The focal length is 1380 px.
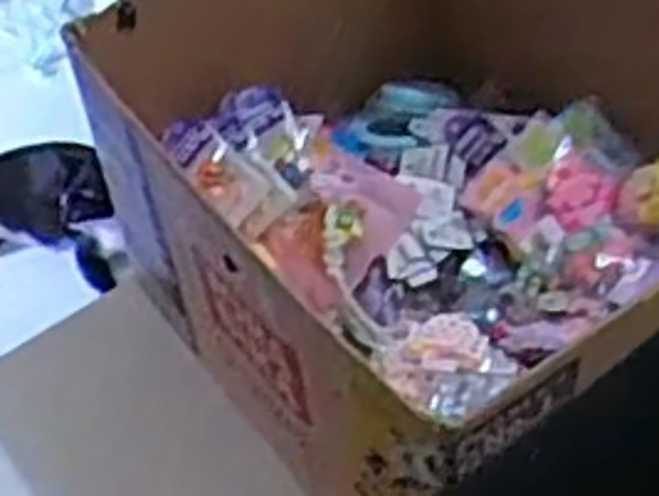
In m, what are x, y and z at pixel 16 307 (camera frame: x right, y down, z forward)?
(-0.445, 0.084, 1.949)

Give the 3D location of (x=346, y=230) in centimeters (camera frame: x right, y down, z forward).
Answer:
(1.1, -1.1, 91.7)

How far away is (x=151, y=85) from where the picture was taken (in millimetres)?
967

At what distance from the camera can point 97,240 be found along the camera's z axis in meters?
1.911

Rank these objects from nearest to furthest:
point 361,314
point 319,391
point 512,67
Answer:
point 319,391, point 361,314, point 512,67

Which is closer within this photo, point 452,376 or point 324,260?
point 452,376

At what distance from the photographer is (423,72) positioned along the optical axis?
1.048m

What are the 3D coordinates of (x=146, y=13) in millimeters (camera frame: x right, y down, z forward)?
(-122, -157, 927)

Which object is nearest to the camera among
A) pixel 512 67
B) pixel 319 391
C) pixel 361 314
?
pixel 319 391

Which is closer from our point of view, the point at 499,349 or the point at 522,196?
the point at 499,349

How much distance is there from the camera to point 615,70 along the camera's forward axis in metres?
1.023

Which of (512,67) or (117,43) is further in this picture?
(512,67)

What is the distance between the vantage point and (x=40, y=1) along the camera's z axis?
2.272m

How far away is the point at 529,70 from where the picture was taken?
103.7 cm

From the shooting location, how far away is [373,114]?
1028 millimetres

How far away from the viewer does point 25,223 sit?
1.977 m

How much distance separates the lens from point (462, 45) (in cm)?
100.8

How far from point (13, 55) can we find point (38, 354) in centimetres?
131.3

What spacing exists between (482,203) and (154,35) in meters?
0.251

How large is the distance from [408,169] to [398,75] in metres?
0.095

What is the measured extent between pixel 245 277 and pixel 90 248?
118.7 centimetres

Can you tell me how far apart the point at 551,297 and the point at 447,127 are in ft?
0.542

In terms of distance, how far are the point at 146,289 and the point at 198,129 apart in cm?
13.0
